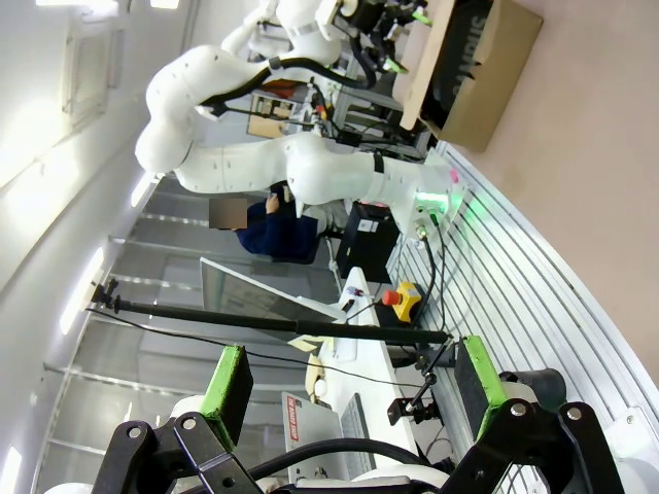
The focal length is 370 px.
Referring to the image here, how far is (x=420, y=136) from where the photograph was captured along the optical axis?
255.0 centimetres

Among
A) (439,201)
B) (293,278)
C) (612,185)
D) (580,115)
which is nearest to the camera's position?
(612,185)

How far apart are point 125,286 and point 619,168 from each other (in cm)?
392.9

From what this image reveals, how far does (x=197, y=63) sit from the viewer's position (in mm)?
633

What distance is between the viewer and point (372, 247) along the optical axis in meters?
2.400

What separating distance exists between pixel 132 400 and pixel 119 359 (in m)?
0.398

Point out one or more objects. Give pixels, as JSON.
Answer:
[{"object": "navy pouch", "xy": [465, 57]}]

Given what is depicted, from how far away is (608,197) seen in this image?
1.027 feet

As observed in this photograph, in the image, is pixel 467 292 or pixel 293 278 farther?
pixel 293 278

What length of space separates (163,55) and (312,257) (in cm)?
316.1

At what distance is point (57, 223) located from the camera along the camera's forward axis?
2.261 metres

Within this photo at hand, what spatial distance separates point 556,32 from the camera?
0.376 m

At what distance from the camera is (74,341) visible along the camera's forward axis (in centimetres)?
255.3

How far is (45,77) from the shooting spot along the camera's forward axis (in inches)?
64.69

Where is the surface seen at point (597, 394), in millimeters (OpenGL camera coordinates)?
(382, -199, -411)

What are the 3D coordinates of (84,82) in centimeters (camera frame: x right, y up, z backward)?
(-181.7, 127.8, -217.2)

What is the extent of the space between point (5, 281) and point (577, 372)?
2529mm

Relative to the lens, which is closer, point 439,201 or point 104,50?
point 439,201
